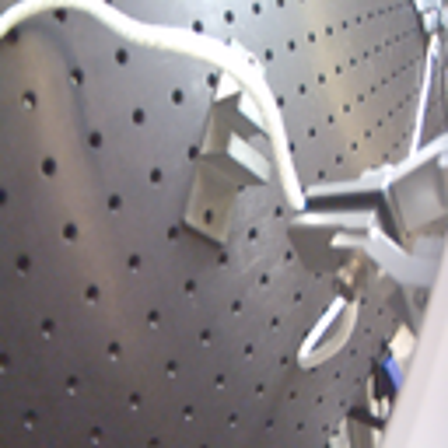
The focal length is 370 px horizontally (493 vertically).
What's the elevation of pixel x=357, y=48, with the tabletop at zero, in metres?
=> 0.000 m
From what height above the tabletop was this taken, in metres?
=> 0.167 m
